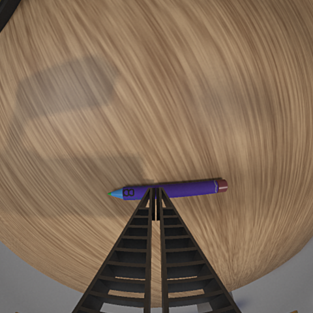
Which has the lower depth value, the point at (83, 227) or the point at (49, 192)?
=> I'd say the point at (49, 192).
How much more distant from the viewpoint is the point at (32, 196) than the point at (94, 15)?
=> Roughly 5.9 centimeters farther from the camera.
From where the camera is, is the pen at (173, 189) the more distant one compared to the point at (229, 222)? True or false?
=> False.
